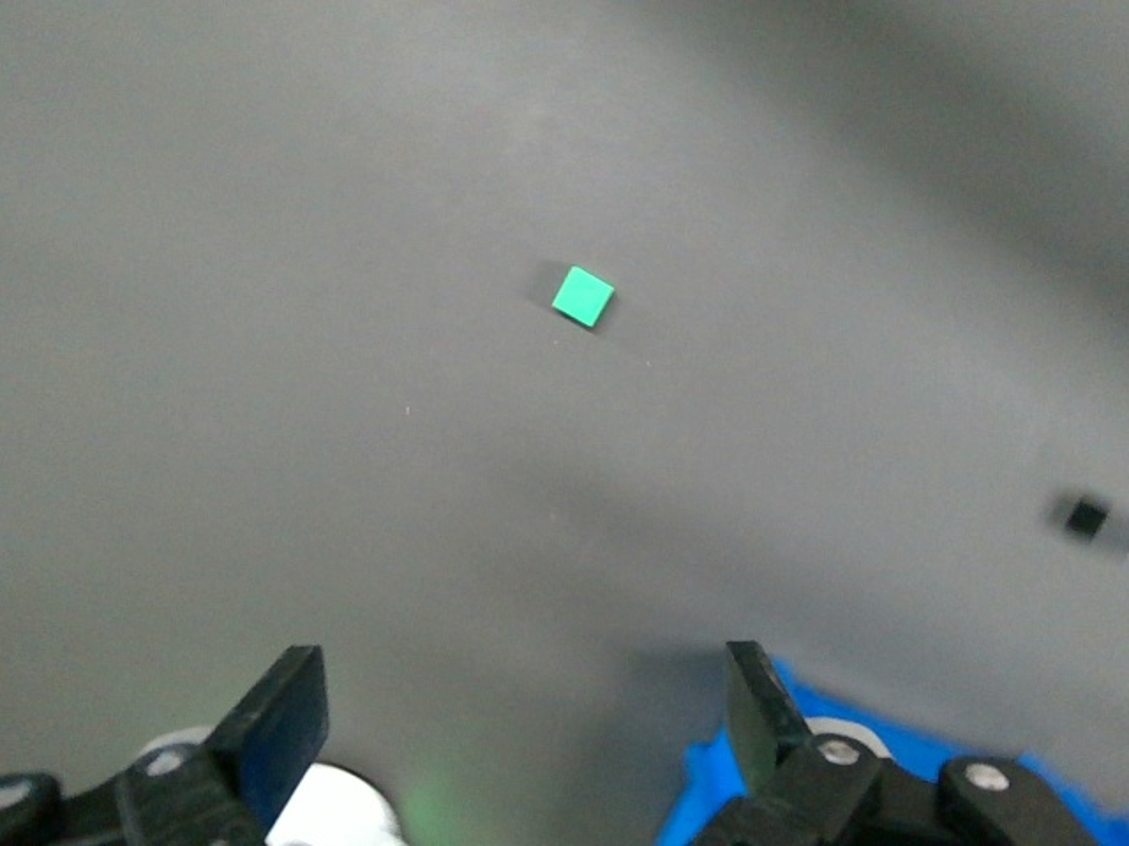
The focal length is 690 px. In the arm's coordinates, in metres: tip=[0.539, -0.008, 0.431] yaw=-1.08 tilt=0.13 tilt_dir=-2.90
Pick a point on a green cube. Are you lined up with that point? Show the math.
Green cube: at (583, 298)
Spot straight below the gripper: (574, 393)
Error right in the picture ≈ 0.009 m
Error up in the picture ≈ 0.080 m
Picture right, in the arm's axes = (cos(yaw), sin(yaw)) = (cos(-1.08), sin(-1.08)) = (0.471, -0.882)
Picture up, in the arm's axes = (-sin(yaw), cos(yaw)) = (0.882, 0.471)
Move = error right · picture right + error up · picture up = 0.009 · (0.471, -0.882) + 0.080 · (0.882, 0.471) = (0.075, 0.030) m
Goal = tip + move = (0.539, -0.008) + (0.075, 0.030) = (0.614, 0.022) m
Length of the move = √(0.075² + 0.030²) = 0.081 m
Lined up (within 0.02 m)? 0.081 ≥ 0.02, so no
